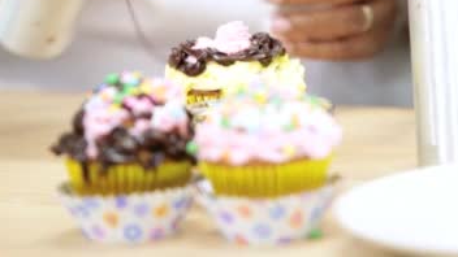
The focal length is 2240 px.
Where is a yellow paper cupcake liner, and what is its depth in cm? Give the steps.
Location: (266, 178)
Endpoints: (208, 179), (327, 175)
Apparent size = √((327 - 208)² + (179 - 175)²) = 119 px
Actual size ≈ 5.9 cm
Distance from the camera = focal length × actual size / apparent size = 2240 × 5.9 / 119 = 111.1 cm
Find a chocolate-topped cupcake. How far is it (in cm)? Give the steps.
Location: (128, 138)
Endpoints: (68, 171), (184, 107)
Apparent size = √((184 - 68)² + (171 - 107)²) = 132 px
Actual size ≈ 6.7 cm
Distance from the camera = focal length × actual size / apparent size = 2240 × 6.7 / 132 = 113.7 cm
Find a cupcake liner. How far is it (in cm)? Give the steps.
Location: (267, 214)
Endpoints: (210, 214), (324, 213)
Apparent size = √((324 - 210)² + (214 - 213)²) = 114 px
Actual size ≈ 5.7 cm
Distance from the camera = focal length × actual size / apparent size = 2240 × 5.7 / 114 = 112.0 cm
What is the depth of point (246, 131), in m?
1.106
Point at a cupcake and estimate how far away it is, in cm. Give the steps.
Location: (266, 142)
Endpoints: (195, 147), (340, 135)
Apparent size = √((340 - 195)² + (147 - 135)²) = 145 px
Actual size ≈ 7.2 cm
Distance from the camera = focal length × actual size / apparent size = 2240 × 7.2 / 145 = 111.2 cm
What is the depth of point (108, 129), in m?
1.132
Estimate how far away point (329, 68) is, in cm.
175.4
